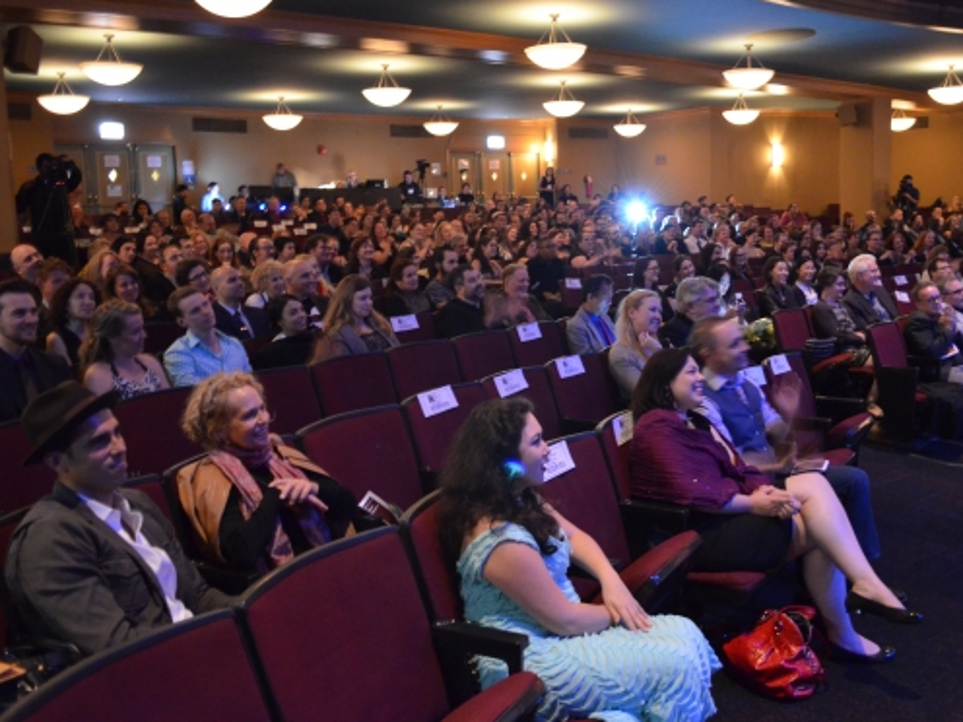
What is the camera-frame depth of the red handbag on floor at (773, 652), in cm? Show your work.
Edges: (723, 656), (818, 656)
Physical size across the view ≈ 26.6 cm
Size in the image = 818 − 723 = 95 px
Focal length ≈ 890 px
Distance from the camera = focal length × physical size ÷ size in the image = 890 × 26.6 ÷ 95 = 249.2 cm
